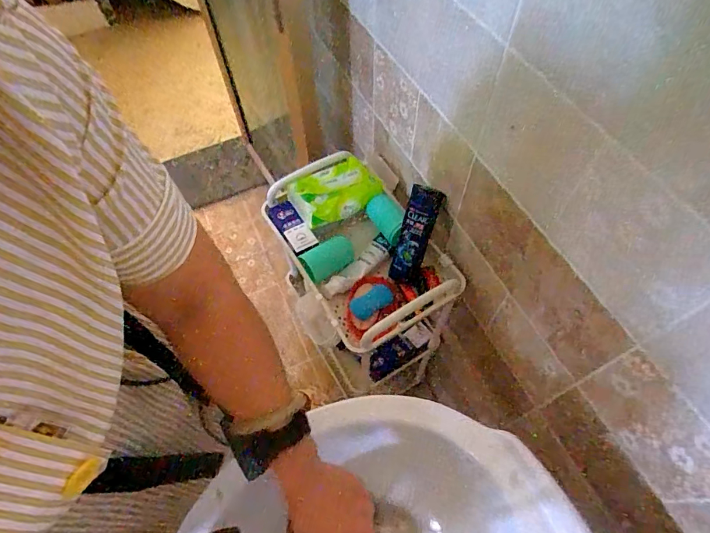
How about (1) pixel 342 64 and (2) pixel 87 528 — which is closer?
(2) pixel 87 528

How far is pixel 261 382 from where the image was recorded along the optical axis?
16.10 inches

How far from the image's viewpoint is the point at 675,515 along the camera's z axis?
48.9cm

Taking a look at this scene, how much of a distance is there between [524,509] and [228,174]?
1.746 meters

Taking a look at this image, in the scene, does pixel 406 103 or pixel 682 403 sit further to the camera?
pixel 406 103

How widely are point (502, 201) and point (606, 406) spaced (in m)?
0.293

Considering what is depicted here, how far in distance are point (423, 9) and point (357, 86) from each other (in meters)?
0.312

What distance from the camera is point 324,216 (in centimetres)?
79.6

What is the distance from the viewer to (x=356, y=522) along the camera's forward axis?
42.2cm

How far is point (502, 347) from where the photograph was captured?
2.335ft

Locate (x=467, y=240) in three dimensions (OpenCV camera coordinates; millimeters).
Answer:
(187, -43, 700)

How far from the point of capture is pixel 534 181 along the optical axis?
0.515m

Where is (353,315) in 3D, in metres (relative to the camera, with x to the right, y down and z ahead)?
(-0.003, 0.089, 0.764)

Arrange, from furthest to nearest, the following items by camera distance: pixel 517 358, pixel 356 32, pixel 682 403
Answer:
pixel 356 32
pixel 517 358
pixel 682 403

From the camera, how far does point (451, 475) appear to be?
525mm

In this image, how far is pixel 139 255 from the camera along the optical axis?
297mm

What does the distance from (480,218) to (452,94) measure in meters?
0.188

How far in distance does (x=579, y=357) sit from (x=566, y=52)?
14.76 inches

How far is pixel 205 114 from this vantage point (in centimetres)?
191.7

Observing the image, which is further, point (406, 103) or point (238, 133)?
point (238, 133)

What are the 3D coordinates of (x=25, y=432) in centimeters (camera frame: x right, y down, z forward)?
(-18.3, 9.2, 23.2)

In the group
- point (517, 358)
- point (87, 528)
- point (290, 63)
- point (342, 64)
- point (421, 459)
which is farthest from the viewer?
point (290, 63)

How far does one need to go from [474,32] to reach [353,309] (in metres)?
0.469
